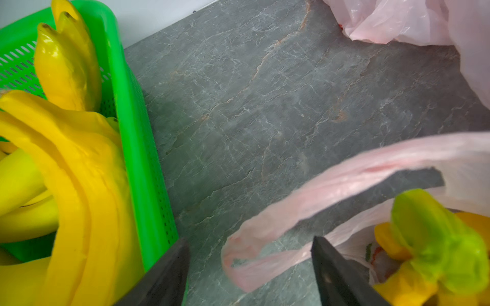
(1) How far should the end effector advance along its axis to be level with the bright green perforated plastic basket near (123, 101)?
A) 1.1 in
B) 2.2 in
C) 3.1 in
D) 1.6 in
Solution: C)
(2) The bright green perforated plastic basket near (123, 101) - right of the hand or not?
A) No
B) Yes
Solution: A)
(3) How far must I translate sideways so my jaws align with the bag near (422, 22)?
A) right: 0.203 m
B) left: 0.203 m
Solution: A)
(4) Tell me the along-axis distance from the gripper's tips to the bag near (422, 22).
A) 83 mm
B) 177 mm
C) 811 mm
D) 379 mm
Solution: B)
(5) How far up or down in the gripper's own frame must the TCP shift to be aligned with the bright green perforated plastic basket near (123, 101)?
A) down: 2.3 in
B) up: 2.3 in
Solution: B)
